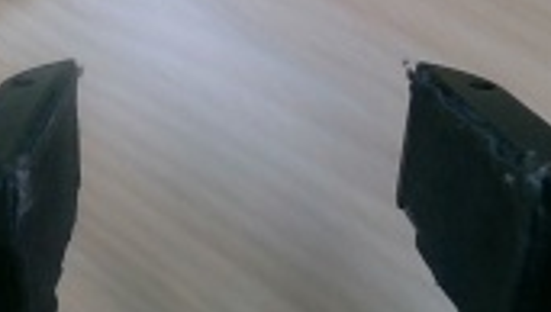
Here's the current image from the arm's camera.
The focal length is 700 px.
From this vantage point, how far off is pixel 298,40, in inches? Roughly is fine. The depth is 8 in.
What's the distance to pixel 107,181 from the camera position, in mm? Depth: 185 mm.
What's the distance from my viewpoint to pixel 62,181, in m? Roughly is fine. The camera is 0.09 m from pixel 62,181.
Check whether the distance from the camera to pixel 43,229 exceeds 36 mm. Yes.
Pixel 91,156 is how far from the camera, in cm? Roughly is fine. Estimated at 19 cm.
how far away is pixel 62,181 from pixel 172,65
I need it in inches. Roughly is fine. About 4 in.
